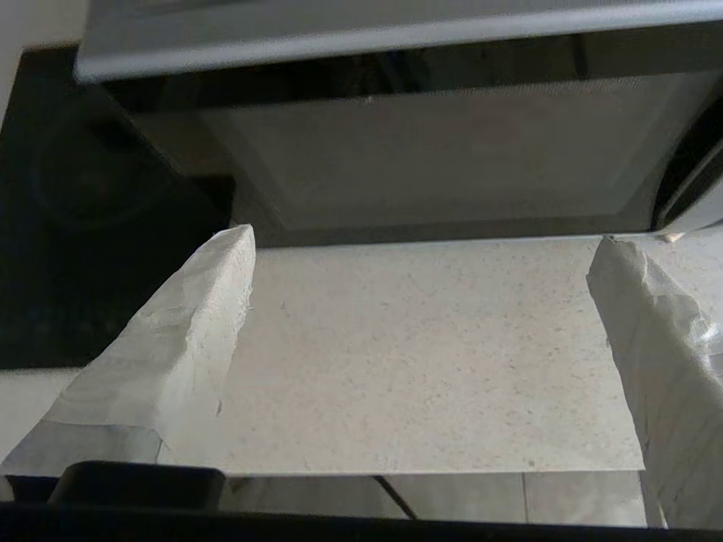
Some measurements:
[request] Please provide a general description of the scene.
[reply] The view looks down on a pale, speckled countertop, with a microwave standing along its far side and a black cooktop to the left. Two gripper fingers wrapped in whitish material extend into the view from the lower left and right. A strip of tiled floor with a dark cable is visible beyond the counter's near edge.
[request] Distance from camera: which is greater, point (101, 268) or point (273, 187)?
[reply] point (101, 268)
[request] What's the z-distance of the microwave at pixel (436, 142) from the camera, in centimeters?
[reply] approx. 31.4 cm
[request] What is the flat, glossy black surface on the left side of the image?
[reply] It appears to be a glass cooktop set into the countertop.
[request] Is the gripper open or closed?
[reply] The gripper is open.
